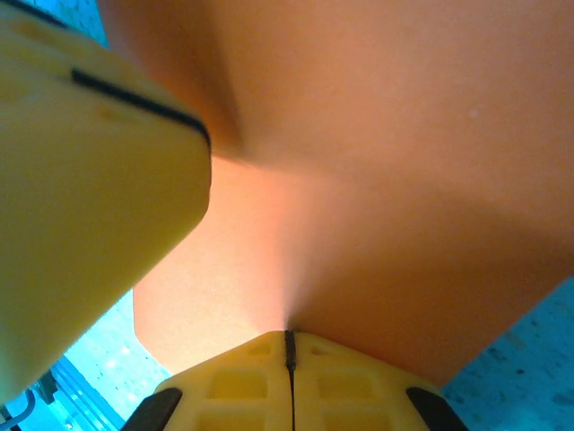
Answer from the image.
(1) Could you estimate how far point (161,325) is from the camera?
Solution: 13.5 centimetres
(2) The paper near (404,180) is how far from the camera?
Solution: 6.0 centimetres
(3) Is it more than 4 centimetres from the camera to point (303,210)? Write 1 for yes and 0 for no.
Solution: 1
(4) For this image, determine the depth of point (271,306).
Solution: 9.3 centimetres
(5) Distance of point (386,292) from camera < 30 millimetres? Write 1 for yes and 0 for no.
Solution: 0
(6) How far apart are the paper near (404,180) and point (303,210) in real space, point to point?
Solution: 2.3 centimetres
